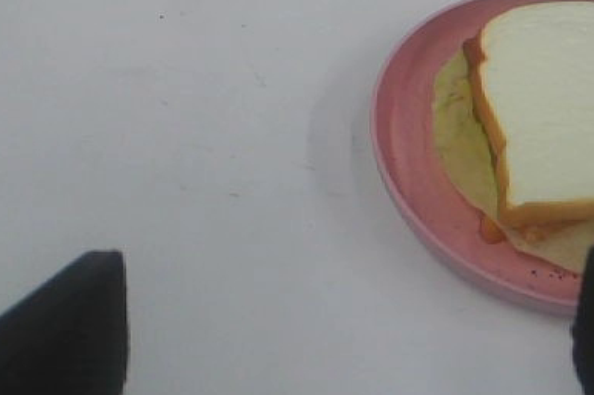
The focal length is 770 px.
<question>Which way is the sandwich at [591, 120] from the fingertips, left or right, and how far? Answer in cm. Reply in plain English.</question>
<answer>About 12.5cm right.</answer>
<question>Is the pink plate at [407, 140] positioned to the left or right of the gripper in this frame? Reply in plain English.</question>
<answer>Right, judging by the image.</answer>
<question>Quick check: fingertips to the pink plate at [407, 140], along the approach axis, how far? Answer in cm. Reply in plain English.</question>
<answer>29.2cm ahead.</answer>
